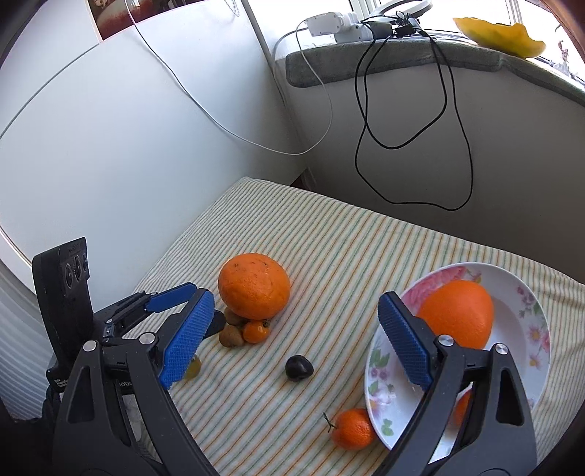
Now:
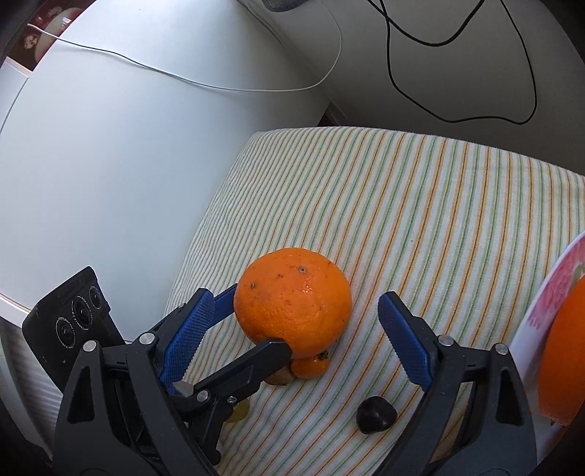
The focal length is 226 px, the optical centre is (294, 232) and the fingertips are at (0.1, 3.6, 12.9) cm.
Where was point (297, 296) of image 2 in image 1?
[263, 274]
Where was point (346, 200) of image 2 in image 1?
[300, 236]
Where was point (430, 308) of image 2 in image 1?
[339, 303]
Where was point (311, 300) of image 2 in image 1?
[270, 278]
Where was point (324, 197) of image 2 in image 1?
[286, 232]
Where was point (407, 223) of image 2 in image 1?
[332, 255]
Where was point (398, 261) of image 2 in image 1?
[323, 275]
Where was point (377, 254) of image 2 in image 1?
[311, 270]
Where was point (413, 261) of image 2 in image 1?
[332, 277]
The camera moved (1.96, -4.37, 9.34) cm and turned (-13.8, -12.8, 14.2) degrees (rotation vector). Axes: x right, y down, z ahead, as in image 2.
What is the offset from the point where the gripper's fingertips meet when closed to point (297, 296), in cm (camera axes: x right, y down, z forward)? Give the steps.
In image 1: (263, 274)
Lens distortion: small
Without the rotation = (263, 274) rotated by (13.8, 12.8, -14.2) degrees = (318, 219)
Shift in y = 219 − 296 = -77 px
Pixels from centre = 219 − 232 = -13 px
Depth = (focal length × move down − pixels from centre × move ahead) / shift = (226 × (-4.37) − (-13) × 9.34) / (-77) = (-987.62 − (-121.42)) / (-77) = -866.2 / (-77) = 11.2 cm
Right of the camera = (x − centre x) × depth / focal length = (297 − 294) × 11.2 / 226 = 0.1 cm
Down from the camera = (y − centre y) × depth / focal length = (296 − 232) × 11.2 / 226 = 3.2 cm
Offset = (right, down, depth) − fingertips = (0.1, 3.2, 11.2) − (0.1, 3.6, 12.9) = (0.0, -0.4, -1.7) cm
Between the fingers? yes
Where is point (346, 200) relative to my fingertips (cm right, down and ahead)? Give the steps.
In image 1: (300, 236)
Lens distortion: too large to triangulate
Depth by eye ≈ 17.7 cm
Right of the camera = (x − centre x) × depth / focal length = (346 − 294) × 17.7 / 226 = 4.1 cm
Down from the camera = (y − centre y) × depth / focal length = (200 − 232) × 17.7 / 226 = -2.5 cm
Offset = (right, down, depth) − fingertips = (4.1, -2.5, 17.7) − (0.1, 3.6, 12.9) = (4.0, -6.1, 4.8) cm
Between the fingers? no
